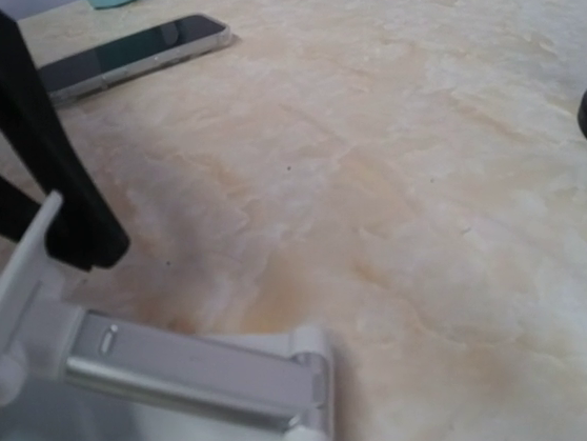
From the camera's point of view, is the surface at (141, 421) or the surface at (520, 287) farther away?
The surface at (520, 287).

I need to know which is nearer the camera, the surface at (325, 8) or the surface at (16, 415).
The surface at (16, 415).

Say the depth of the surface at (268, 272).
21.0 centimetres.

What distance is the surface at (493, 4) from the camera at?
42.9 centimetres.

